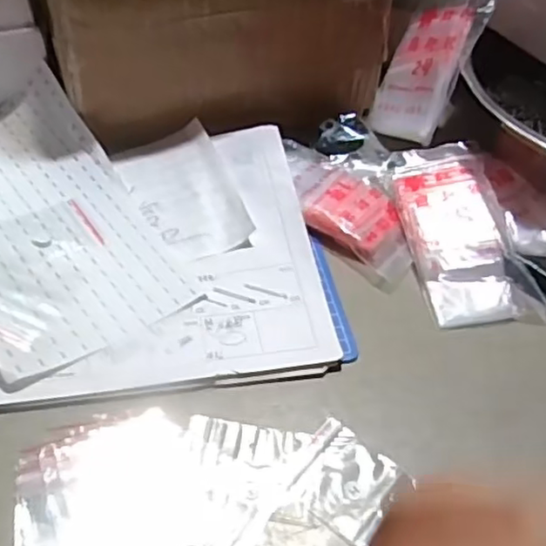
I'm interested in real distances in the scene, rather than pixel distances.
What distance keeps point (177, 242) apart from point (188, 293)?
0.04 meters

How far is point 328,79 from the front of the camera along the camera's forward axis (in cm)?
51.9

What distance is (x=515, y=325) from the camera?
0.40 meters

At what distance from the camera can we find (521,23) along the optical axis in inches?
19.98

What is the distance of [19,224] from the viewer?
1.416ft

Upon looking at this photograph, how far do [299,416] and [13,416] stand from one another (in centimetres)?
14.7

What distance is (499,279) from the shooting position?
1.344 feet

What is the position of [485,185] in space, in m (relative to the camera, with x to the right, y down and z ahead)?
(0.153, -0.063, 0.457)

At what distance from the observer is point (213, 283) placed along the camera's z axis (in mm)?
406

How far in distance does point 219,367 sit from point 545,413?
0.19 metres

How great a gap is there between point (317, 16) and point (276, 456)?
0.32 meters

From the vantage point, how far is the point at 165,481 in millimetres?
309

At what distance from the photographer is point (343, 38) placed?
492 mm

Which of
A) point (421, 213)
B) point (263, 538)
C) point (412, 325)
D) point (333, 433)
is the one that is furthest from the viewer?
point (421, 213)

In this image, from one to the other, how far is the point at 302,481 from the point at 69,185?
0.892 ft

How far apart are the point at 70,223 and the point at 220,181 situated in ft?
0.35

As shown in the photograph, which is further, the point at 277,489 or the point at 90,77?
the point at 90,77

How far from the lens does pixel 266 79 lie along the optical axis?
49.6cm

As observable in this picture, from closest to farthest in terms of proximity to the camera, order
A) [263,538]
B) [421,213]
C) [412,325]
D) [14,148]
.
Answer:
[263,538]
[412,325]
[421,213]
[14,148]

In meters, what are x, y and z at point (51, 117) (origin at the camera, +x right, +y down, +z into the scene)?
(-0.165, -0.116, 0.491)

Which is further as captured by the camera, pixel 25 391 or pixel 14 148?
pixel 14 148

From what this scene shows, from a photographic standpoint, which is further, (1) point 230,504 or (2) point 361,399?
(2) point 361,399

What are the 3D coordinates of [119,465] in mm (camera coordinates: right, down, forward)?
(-75, 94, 314)
